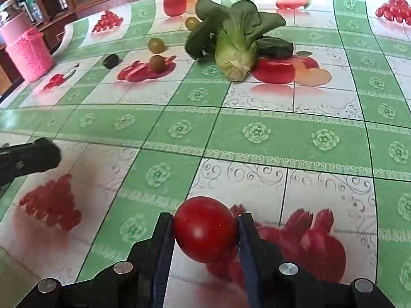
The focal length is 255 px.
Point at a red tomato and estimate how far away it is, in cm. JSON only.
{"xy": [205, 229], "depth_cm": 10.1}
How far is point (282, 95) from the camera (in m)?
0.235
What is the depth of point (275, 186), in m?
0.172
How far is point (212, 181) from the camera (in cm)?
18.7
